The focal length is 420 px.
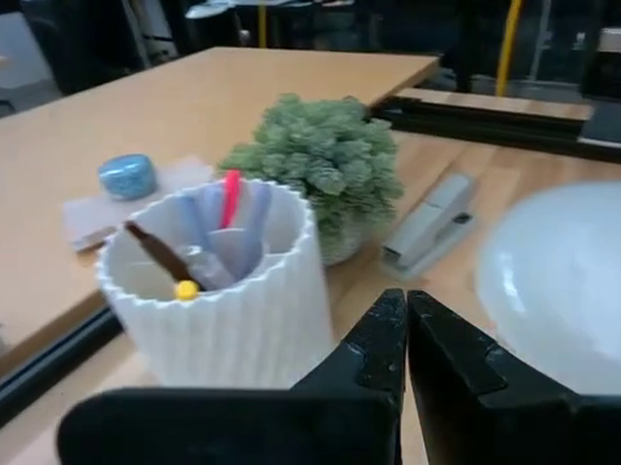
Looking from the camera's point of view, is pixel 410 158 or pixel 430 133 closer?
pixel 410 158

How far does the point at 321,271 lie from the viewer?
0.827 ft

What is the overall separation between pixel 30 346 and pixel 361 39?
7.025 ft

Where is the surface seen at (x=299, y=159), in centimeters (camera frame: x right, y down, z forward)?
(-0.7, -5.3, 30.5)

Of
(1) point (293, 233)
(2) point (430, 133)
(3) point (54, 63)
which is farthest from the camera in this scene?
(3) point (54, 63)

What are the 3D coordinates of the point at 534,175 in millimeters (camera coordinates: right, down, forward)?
(259, -67, 459)

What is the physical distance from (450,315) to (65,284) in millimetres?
438

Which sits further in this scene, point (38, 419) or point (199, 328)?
point (38, 419)

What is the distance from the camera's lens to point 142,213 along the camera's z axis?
26.3cm

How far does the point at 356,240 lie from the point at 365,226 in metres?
0.016

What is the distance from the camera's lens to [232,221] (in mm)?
279

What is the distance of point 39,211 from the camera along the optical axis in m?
0.568

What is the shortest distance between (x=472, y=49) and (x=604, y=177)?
1736 mm

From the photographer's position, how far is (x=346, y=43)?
2184 millimetres

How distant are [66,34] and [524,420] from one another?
1.832 meters

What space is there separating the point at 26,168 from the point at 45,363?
47.9cm

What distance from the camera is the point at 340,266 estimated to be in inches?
15.03

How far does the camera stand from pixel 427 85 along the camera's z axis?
0.870 m

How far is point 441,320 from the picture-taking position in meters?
0.082

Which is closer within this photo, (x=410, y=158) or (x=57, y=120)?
(x=410, y=158)

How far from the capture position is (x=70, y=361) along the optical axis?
33.7 cm

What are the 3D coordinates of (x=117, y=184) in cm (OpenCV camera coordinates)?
(-22.9, -5.8, 52.6)

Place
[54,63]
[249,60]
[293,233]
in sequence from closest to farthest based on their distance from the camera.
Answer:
[293,233] < [249,60] < [54,63]
